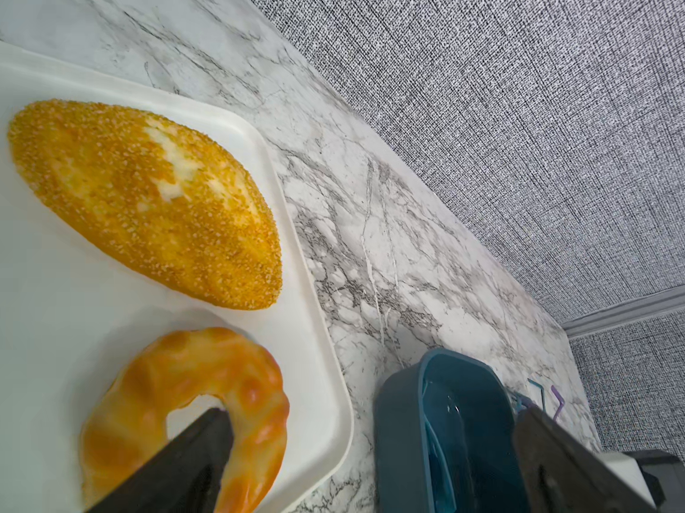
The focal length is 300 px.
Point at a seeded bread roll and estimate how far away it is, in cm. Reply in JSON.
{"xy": [138, 180], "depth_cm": 16.7}
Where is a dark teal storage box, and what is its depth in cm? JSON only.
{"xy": [444, 417], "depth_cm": 32.6}
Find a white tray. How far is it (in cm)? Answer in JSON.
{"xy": [42, 315], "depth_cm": 15.4}
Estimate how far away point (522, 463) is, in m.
0.09
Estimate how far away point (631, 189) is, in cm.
58.7
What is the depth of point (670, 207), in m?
0.61
